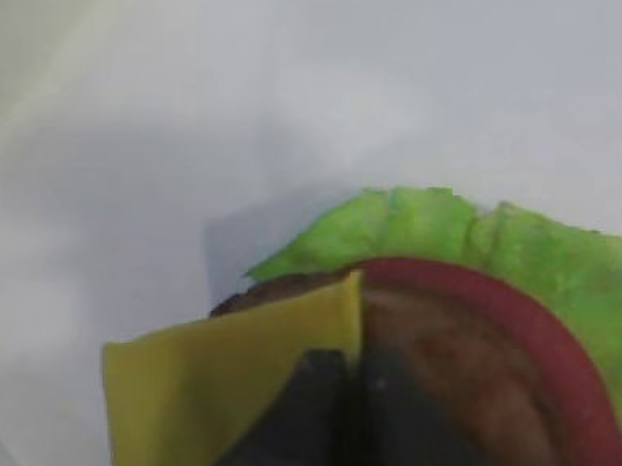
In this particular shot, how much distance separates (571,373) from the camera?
14.5cm

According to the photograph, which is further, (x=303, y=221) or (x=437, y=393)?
(x=303, y=221)

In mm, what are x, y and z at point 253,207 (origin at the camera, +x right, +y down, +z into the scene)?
(-15, -7, 209)

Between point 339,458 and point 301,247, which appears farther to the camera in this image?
point 301,247

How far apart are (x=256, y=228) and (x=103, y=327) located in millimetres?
53

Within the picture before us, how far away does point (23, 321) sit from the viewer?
9.06 inches

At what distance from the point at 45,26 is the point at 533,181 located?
144 mm

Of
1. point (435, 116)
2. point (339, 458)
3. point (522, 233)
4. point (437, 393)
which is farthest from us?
point (435, 116)

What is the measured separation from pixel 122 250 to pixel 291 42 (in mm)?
74

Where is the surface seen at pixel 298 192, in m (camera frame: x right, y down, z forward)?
(-0.003, -0.010, 0.205)

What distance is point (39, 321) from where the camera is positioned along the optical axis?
0.749 ft

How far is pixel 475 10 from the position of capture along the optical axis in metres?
0.19

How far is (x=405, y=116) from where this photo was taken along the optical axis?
0.644 ft

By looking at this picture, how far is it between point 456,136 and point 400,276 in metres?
0.05

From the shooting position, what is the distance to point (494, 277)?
0.16m

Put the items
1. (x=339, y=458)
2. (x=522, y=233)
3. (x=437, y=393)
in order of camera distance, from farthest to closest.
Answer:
(x=522, y=233), (x=437, y=393), (x=339, y=458)

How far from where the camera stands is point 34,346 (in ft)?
0.75

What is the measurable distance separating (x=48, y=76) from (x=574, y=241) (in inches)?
6.26

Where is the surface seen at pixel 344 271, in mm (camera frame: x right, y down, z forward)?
(7, 8, 167)

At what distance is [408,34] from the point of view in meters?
0.20

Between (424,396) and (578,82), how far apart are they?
111 mm

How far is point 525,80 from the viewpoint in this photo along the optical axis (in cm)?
18.6

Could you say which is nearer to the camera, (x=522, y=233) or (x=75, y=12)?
(x=522, y=233)
